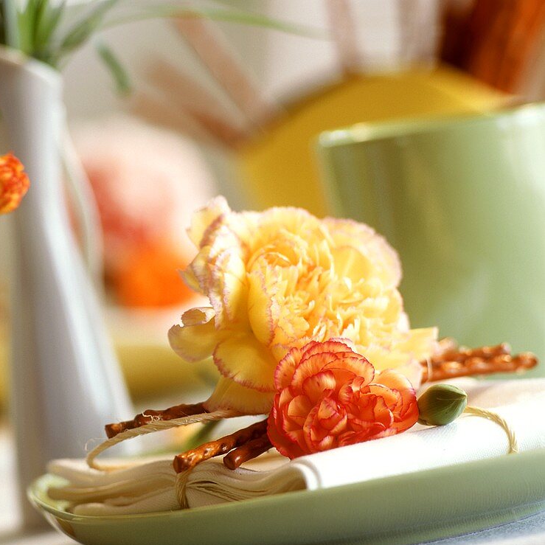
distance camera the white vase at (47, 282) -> The camera's distance to the white vase at (47, 282) comes out to 596 mm.
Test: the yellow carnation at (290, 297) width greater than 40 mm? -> Yes.
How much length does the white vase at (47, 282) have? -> Based on the photo, the length of the white vase at (47, 282) is estimated at 189 mm.
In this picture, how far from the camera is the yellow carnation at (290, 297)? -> The estimated depth of the yellow carnation at (290, 297) from the camera is 447 mm.
